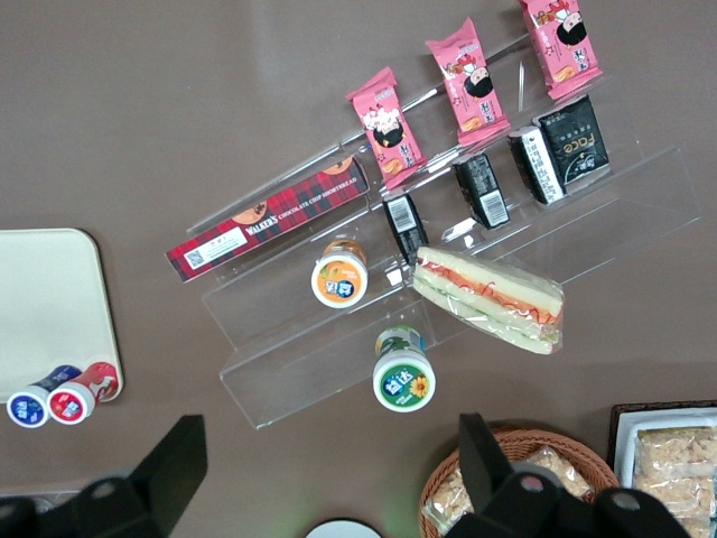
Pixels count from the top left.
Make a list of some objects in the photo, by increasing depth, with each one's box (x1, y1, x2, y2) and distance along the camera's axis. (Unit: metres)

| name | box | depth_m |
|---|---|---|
| wrapped sandwich | [413, 247, 564, 354] | 0.352 |
| white round object | [373, 350, 436, 412] | 0.379 |
| small black box | [454, 154, 510, 229] | 0.419 |
| white round object | [311, 252, 369, 308] | 0.422 |
| pink snack package | [519, 0, 602, 100] | 0.454 |
| red plaid box | [166, 158, 369, 281] | 0.458 |
| pink snack package | [346, 67, 426, 189] | 0.476 |
| pink snack package | [426, 18, 511, 146] | 0.477 |
| white round object | [47, 381, 96, 425] | 0.567 |
| white round object | [6, 386, 49, 428] | 0.570 |
| packaged bread | [635, 427, 717, 479] | 0.572 |
| brown wicker basket | [419, 429, 618, 538] | 0.589 |
| packaged bread | [633, 475, 717, 519] | 0.591 |
| white tray | [0, 229, 123, 402] | 0.624 |
| clear acrylic display stand | [188, 36, 699, 428] | 0.632 |

